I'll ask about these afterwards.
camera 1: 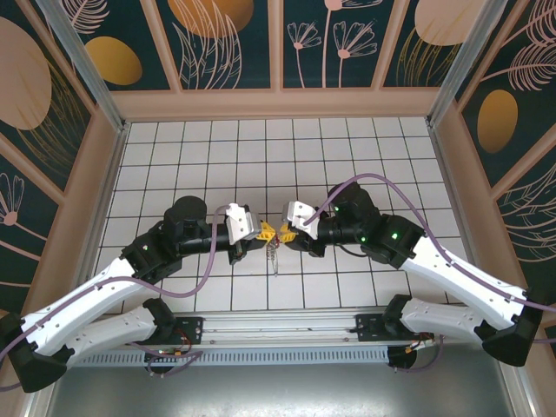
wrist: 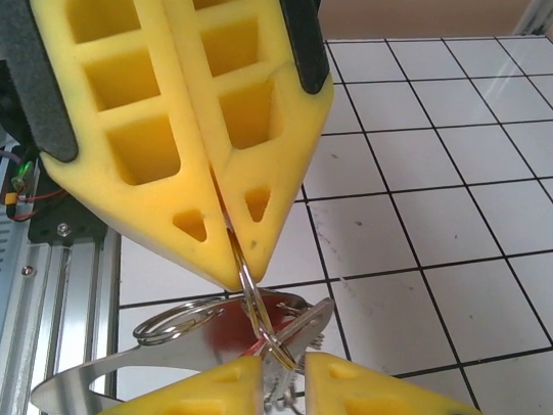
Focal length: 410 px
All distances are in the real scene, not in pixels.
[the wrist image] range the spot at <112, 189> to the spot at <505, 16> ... 88.6 centimetres
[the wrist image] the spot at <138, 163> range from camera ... 7.6 centimetres
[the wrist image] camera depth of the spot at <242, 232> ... 7.1 centimetres
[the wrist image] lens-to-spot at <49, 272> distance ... 37.6 centimetres
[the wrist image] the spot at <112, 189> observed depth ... 6.6 centimetres
